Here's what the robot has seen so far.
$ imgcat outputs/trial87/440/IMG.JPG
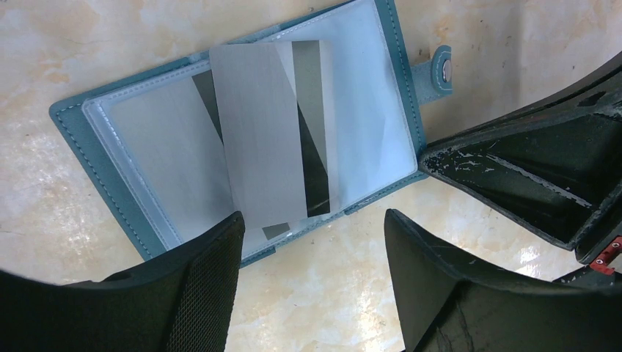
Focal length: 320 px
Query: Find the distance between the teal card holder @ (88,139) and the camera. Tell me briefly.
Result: Looks like 13.3 centimetres.
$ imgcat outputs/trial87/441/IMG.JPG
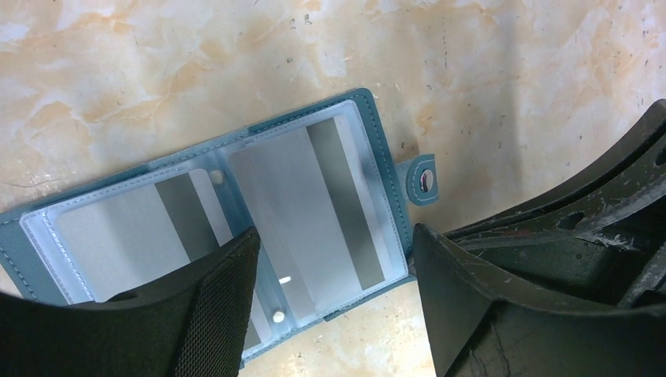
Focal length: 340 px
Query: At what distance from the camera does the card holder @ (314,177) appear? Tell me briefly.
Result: Looks like 15.4 centimetres.
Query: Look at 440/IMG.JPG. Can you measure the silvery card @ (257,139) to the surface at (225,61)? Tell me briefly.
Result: approx 3.6 centimetres
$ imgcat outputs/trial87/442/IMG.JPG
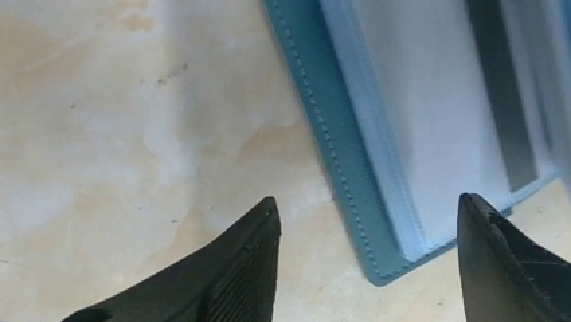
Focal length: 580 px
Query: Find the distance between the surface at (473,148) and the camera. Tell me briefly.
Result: I'd estimate 18.5 centimetres.
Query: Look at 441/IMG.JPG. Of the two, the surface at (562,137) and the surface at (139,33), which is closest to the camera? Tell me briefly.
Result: The surface at (139,33), by the look of it.
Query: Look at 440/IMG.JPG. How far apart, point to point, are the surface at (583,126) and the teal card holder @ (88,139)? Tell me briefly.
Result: About 20.6 centimetres, straight-line.
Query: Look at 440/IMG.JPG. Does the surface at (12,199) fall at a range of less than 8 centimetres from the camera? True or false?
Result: False
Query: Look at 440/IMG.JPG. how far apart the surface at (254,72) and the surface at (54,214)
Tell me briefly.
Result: They're about 10.7 centimetres apart.
